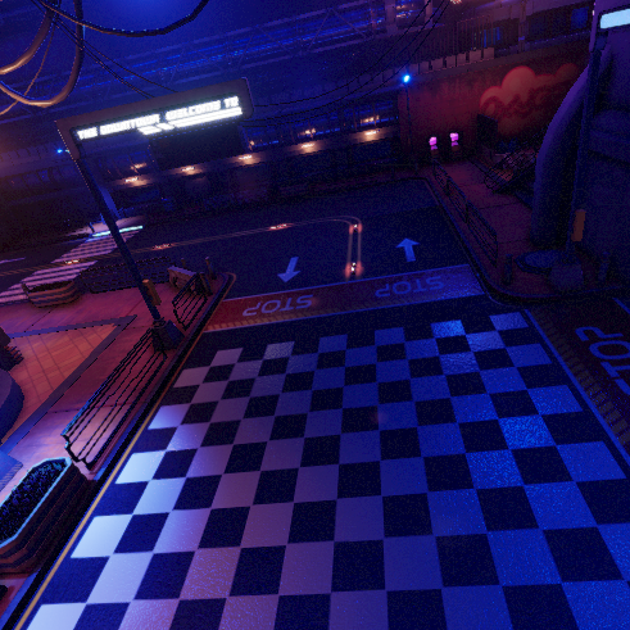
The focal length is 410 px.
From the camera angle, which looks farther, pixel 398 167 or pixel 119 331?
pixel 398 167

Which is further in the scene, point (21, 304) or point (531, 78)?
point (531, 78)

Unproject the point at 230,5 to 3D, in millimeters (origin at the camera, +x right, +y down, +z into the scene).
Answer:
(-8580, -31877, 46609)

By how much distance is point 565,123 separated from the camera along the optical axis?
45.3 feet

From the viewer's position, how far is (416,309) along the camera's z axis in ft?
46.0

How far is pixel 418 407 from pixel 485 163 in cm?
2514

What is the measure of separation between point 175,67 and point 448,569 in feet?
114

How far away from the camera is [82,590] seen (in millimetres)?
7571

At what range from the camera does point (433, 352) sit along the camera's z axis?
11.7m

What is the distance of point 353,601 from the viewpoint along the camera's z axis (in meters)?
6.27

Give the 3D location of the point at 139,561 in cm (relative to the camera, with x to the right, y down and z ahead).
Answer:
(-342, 483, 785)

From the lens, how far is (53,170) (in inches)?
1478

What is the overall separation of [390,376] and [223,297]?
9904 mm

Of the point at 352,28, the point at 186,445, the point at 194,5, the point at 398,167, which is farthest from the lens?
the point at 194,5

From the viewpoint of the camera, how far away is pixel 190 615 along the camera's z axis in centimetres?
669

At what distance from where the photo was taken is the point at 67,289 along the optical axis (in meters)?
21.3

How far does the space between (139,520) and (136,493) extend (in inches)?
33.0

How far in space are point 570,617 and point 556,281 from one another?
10022mm

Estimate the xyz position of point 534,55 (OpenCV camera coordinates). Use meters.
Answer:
(15.23, -17.73, 29.13)

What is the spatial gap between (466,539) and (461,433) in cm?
255

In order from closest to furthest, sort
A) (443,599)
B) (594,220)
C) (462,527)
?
1. (443,599)
2. (462,527)
3. (594,220)

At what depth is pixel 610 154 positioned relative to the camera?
12.1m

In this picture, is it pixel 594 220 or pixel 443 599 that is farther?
pixel 594 220
